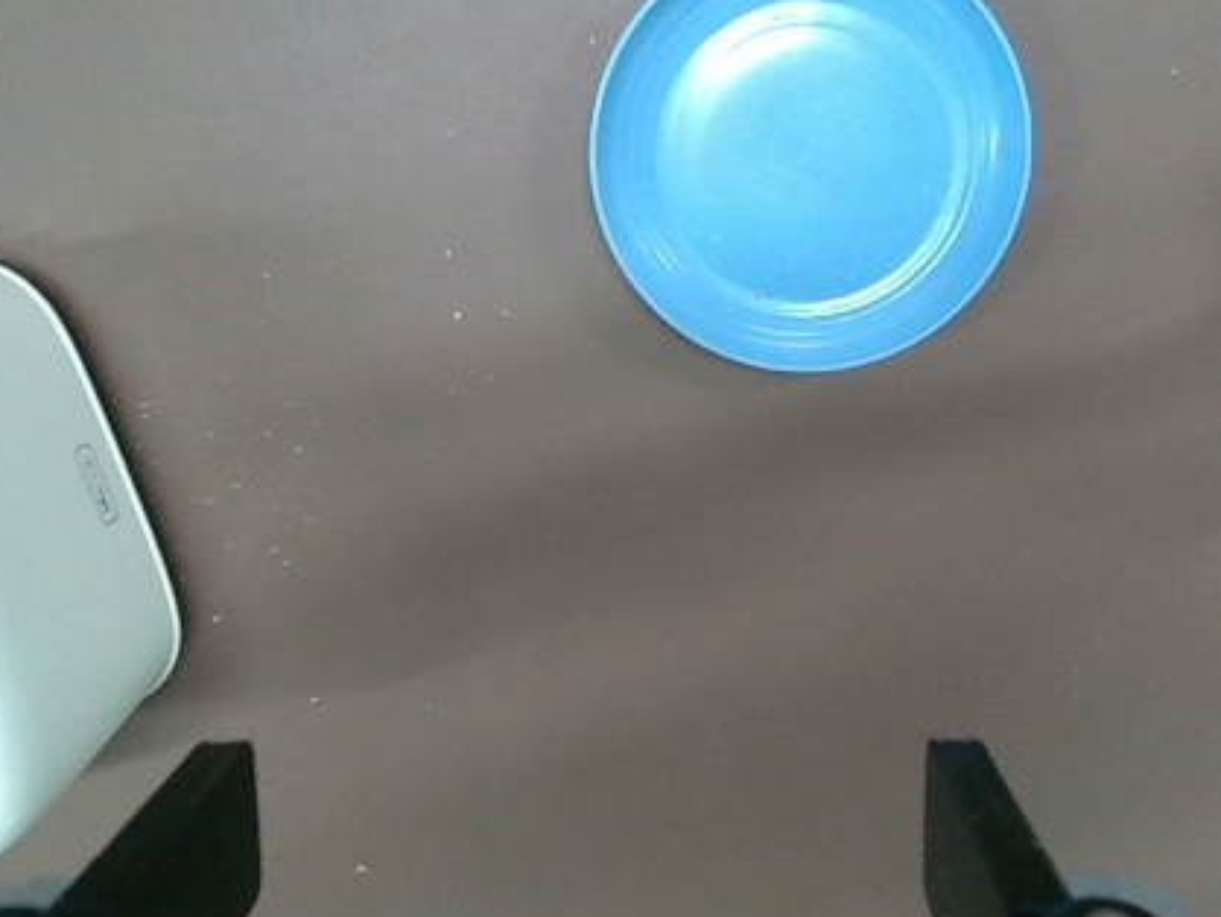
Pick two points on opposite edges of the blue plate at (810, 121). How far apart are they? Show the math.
Actual size: about 19.7 cm
Edges: (591, 148), (1029, 148)
Size in the image = 1029 - 591 = 438 px
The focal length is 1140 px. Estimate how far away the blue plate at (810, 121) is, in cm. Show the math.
Distance from the camera = focal length * actual size / size in the image = 1140 * 19.7 / 438 = 51.3 cm
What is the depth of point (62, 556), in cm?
46.4
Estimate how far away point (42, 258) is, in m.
0.526
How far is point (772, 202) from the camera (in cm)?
52.4
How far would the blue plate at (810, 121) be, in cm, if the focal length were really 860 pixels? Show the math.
Distance from the camera = focal length * actual size / size in the image = 860 * 19.7 / 438 = 38.7 cm
